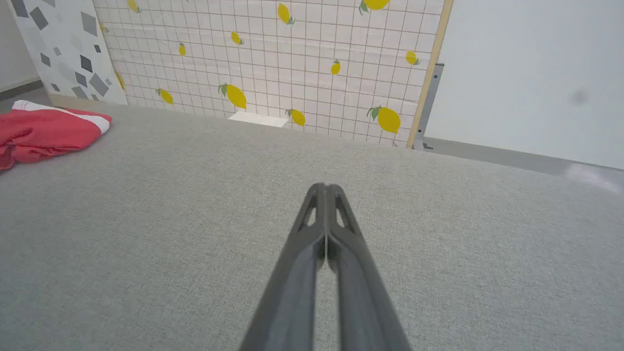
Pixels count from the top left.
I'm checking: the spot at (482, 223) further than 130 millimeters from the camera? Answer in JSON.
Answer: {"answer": true}
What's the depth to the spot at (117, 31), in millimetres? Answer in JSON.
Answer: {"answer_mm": 1022}
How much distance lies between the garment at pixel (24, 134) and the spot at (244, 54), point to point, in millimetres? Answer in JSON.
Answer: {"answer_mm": 706}
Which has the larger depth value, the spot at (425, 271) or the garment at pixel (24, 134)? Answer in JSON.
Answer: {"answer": "garment at pixel (24, 134)"}
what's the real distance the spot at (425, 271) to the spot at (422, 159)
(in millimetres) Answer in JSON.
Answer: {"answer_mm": 215}
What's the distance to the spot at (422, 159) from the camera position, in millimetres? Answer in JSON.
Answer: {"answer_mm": 427}
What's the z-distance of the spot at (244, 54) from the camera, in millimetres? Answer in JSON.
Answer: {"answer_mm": 942}
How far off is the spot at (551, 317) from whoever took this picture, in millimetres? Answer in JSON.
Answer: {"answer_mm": 226}
